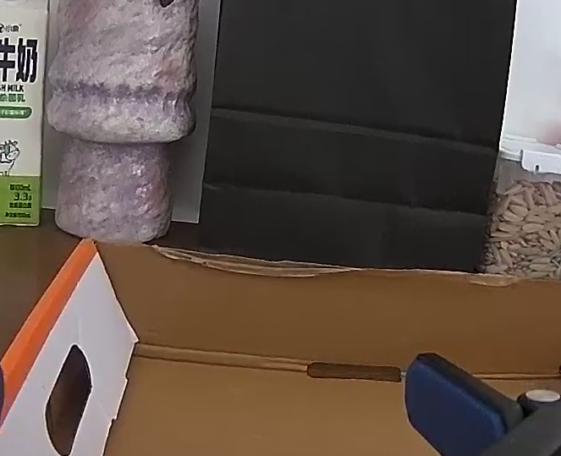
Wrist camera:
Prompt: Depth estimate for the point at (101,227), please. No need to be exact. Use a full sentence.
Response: The estimated depth of the point at (101,227) from the camera is 54 cm.

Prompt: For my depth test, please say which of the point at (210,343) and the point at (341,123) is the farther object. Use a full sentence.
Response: Given the point at (210,343) and the point at (341,123), the farther one from the lens is the point at (341,123).

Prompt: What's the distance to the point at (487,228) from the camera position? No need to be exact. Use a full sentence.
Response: The distance between the lens and the point at (487,228) is 57 cm.

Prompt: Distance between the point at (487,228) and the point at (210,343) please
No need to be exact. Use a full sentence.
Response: The distance from the point at (487,228) to the point at (210,343) is 32 cm.

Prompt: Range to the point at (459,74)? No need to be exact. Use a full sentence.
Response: Along the camera's viewing axis, the point at (459,74) is 52 cm out.

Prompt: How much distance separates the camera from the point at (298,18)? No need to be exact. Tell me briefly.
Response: The camera depth at the point at (298,18) is 51 cm.

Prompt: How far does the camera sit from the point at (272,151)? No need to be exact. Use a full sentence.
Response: The camera is separated from the point at (272,151) by 53 cm.

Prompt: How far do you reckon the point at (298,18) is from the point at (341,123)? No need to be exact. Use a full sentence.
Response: A straight line from the point at (298,18) to the point at (341,123) would be 10 cm long.

